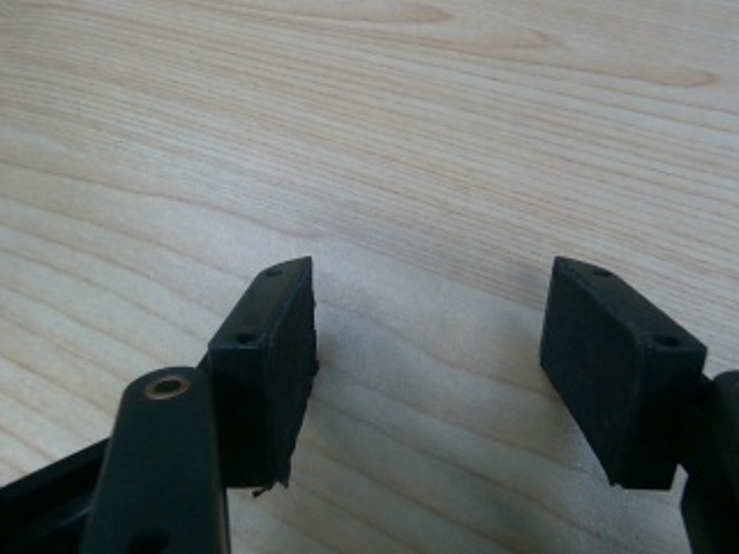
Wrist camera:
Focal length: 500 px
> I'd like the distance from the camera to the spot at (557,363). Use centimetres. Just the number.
9.2
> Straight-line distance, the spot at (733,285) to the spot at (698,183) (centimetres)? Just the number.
3.0
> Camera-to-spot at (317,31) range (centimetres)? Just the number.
16.4
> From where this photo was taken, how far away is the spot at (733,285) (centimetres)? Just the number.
11.6
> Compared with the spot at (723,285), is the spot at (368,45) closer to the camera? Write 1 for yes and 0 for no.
0
